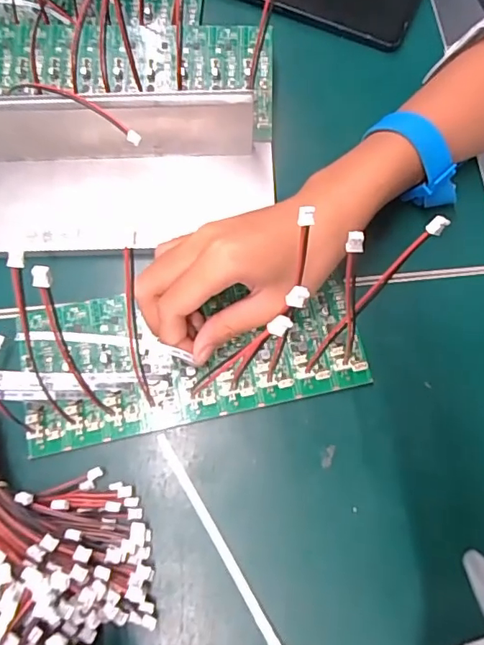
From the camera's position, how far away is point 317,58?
14.29 inches

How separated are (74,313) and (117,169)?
0.100 meters

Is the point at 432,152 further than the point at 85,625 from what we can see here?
Yes

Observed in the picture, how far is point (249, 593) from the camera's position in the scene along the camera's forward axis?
0.273 m

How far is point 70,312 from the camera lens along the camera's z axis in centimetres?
30.4

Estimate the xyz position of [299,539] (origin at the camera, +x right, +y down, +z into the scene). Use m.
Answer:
(0.031, 0.115, 0.280)

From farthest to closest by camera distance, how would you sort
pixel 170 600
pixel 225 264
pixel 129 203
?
1. pixel 129 203
2. pixel 170 600
3. pixel 225 264

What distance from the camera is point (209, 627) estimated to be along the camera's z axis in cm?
27.0

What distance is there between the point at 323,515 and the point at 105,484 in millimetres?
121

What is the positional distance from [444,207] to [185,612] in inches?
10.93

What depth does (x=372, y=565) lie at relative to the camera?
27.6 cm

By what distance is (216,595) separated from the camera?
0.274m

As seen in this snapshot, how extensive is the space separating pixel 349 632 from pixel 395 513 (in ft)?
0.206

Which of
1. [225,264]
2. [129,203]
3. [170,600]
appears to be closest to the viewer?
[225,264]

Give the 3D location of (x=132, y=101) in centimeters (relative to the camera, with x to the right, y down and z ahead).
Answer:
(-6.2, -12.6, 27.7)

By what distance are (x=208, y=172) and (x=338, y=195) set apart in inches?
3.72

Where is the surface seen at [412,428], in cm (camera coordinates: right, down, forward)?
(9.7, 6.0, 29.6)

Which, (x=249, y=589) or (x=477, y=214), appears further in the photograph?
(x=477, y=214)

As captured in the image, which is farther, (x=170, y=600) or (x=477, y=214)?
(x=477, y=214)

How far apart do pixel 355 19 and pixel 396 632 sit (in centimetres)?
38.7

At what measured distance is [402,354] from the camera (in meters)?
0.304

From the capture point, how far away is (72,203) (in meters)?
0.319

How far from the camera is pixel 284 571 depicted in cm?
27.6
